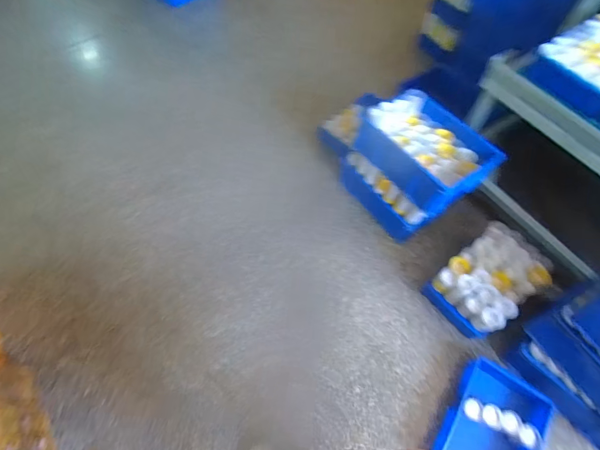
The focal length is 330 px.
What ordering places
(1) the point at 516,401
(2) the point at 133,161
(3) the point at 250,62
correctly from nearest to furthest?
(1) the point at 516,401, (2) the point at 133,161, (3) the point at 250,62

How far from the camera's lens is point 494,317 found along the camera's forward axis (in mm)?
1123

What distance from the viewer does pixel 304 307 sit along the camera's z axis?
1.37 meters

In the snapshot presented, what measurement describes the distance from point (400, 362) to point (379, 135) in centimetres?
88.8

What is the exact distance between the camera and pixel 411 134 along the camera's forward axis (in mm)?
1364

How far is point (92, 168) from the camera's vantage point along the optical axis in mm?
1688

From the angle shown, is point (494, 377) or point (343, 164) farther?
point (343, 164)

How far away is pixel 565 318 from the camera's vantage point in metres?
1.02

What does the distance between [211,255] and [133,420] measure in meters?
0.66

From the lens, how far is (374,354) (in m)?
1.28

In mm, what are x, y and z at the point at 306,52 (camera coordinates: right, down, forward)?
(39, -1053, 2012)

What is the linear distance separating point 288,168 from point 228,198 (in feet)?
1.19

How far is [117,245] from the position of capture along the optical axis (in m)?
1.49

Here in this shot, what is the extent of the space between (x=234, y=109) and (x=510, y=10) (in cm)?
150.4

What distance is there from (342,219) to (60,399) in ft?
4.24

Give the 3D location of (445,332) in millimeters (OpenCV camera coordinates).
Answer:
(571, 422, 1295)

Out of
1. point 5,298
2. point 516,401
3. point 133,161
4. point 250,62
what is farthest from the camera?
point 250,62

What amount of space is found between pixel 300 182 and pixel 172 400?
3.639ft

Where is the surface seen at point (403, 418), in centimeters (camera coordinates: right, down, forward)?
(36.9, 68.8, 116.9)

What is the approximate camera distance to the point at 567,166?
1375 mm

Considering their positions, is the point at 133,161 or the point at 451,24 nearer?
the point at 133,161

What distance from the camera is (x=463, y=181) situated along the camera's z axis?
117.2cm
